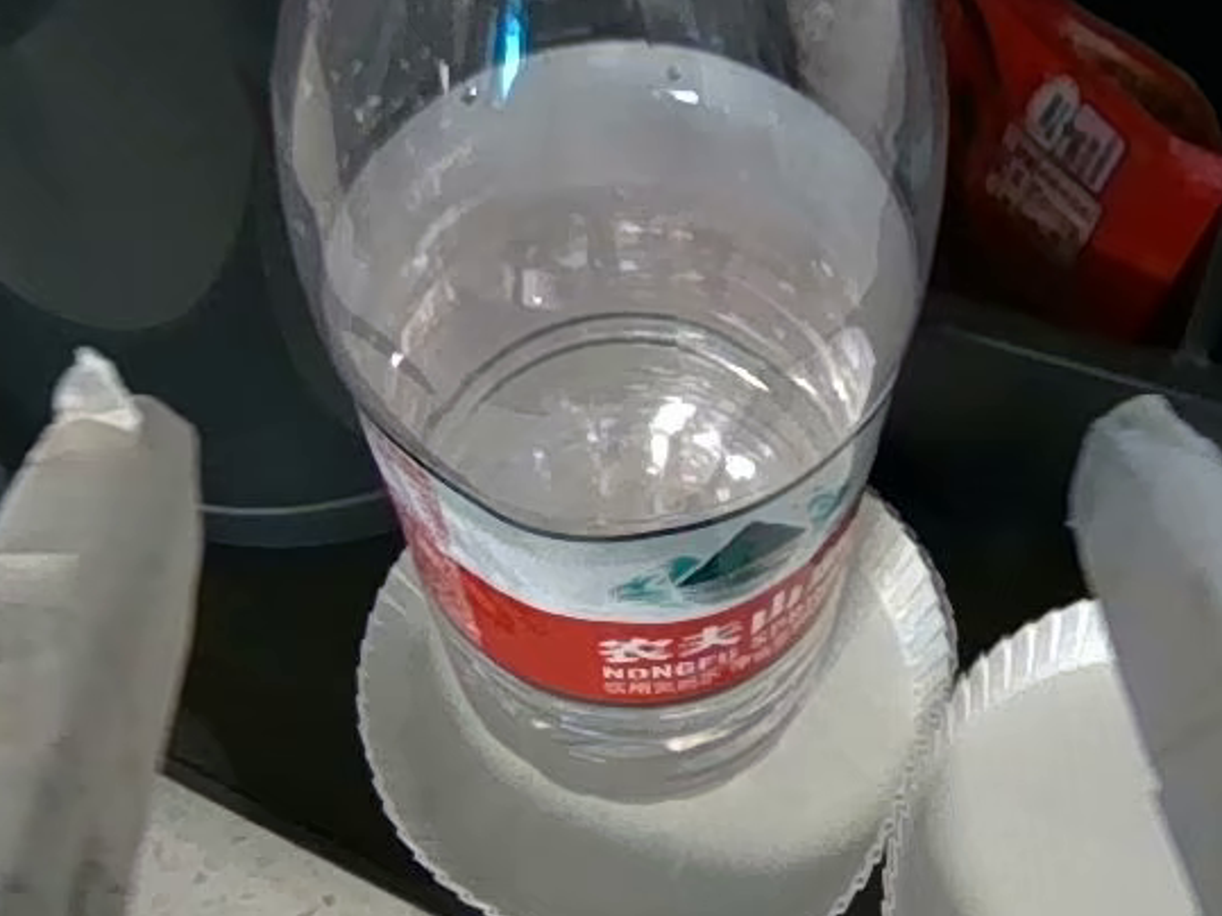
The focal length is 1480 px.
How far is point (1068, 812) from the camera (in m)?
0.25
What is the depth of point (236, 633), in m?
0.28
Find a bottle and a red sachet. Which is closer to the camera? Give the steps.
Bottle: pixel (611, 125), depth ≈ 11.7 cm
Red sachet: pixel (1093, 166), depth ≈ 23.0 cm
Depths: 11.7 < 23.0
Closer to the camera: bottle
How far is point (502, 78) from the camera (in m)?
0.11
